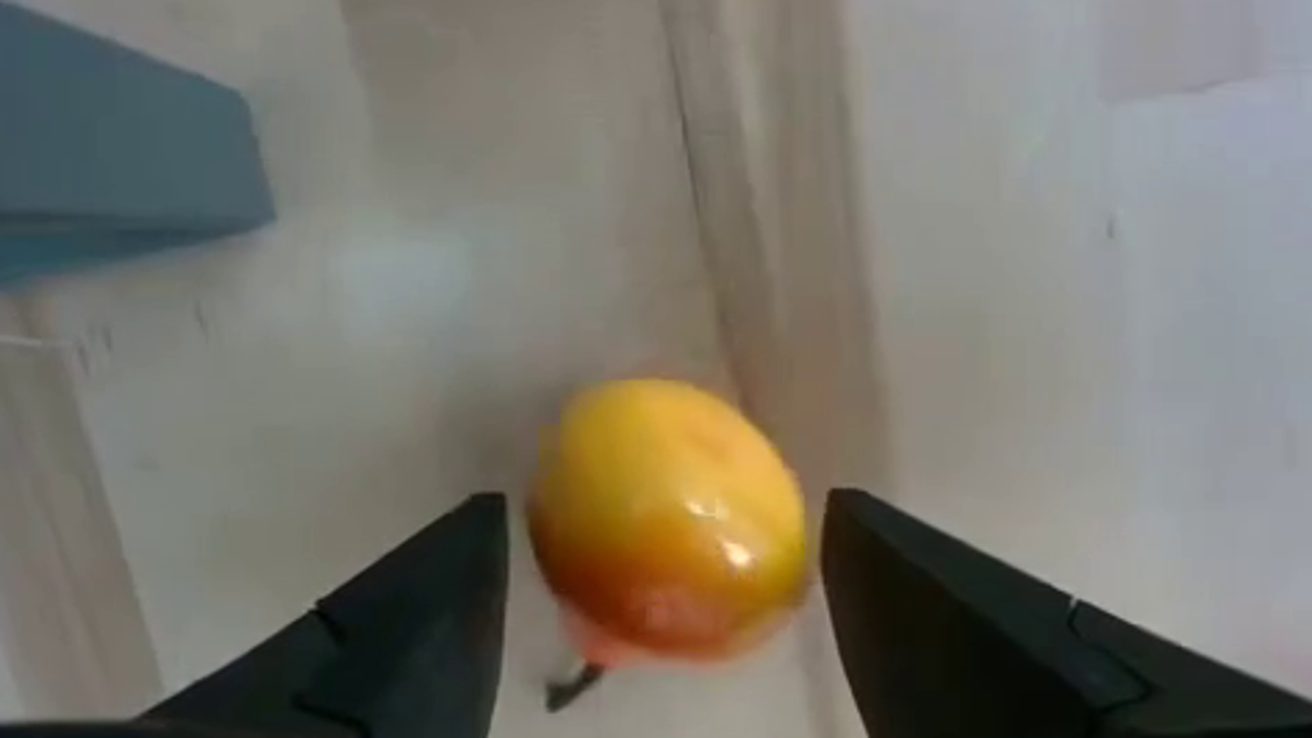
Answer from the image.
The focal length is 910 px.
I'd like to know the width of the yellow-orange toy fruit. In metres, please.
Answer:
Roughly 0.030 meters
